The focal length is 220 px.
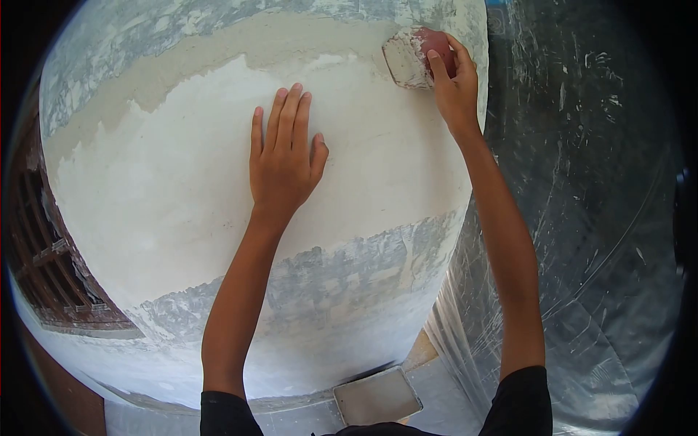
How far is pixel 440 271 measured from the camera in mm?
579

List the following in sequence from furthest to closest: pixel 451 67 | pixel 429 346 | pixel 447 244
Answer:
pixel 429 346
pixel 447 244
pixel 451 67

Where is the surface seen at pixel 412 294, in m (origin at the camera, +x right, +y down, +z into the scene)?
(0.184, 0.204, 0.596)

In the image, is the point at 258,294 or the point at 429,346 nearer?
the point at 258,294

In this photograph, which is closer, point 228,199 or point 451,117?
point 451,117

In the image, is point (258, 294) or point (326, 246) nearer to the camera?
point (258, 294)

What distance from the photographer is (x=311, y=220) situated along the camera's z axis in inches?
14.07

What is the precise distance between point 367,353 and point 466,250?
1.702ft

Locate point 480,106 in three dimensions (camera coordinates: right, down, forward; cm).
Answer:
(25.7, -22.8, 33.5)

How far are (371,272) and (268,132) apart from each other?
13.77 inches

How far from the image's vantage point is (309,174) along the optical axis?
0.278 metres

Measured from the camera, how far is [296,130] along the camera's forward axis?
9.58 inches

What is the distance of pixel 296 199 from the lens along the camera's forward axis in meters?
0.290

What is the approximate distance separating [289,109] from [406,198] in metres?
0.256

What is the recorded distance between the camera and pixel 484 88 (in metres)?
0.313

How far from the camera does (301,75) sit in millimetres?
235

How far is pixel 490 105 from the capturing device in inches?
14.02

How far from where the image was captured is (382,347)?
0.752 m

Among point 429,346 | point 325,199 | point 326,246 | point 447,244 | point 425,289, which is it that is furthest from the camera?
point 429,346

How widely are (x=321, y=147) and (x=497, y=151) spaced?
15.45 inches

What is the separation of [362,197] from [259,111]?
211 millimetres

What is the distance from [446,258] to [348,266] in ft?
0.944

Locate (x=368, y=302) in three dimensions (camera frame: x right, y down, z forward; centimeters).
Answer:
(5.0, 20.0, 53.6)
